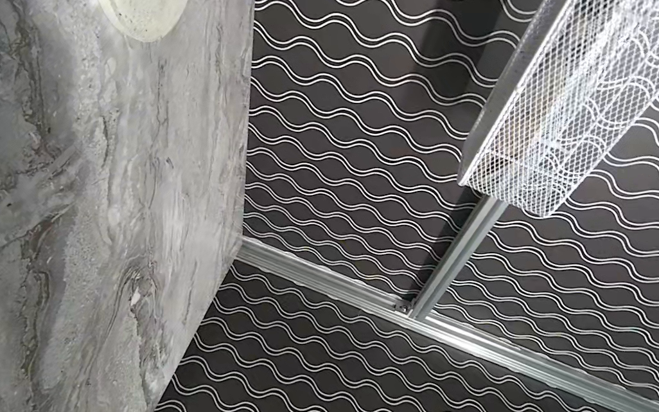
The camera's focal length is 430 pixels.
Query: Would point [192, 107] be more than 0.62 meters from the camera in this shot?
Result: no
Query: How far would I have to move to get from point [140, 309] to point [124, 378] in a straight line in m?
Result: I'd say 0.091 meters.
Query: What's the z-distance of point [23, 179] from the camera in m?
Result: Looks like 0.255 meters.
